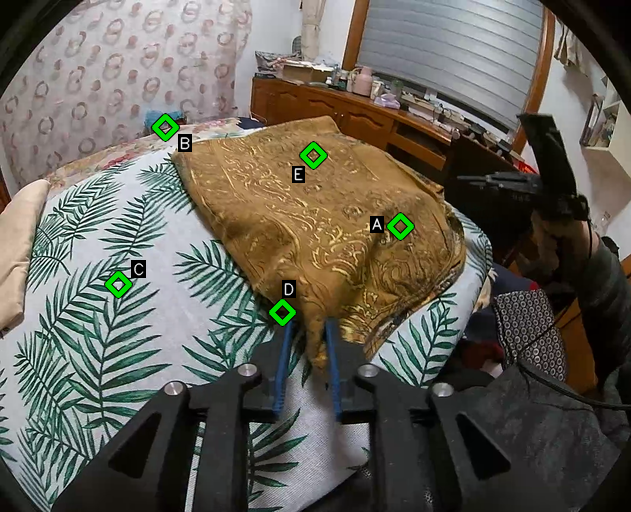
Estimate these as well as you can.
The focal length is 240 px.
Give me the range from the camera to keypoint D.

17.5 cm

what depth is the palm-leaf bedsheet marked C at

15.8 cm

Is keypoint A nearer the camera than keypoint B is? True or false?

True

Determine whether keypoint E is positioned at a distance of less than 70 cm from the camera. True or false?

True

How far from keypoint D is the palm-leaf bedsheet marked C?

14.1 cm

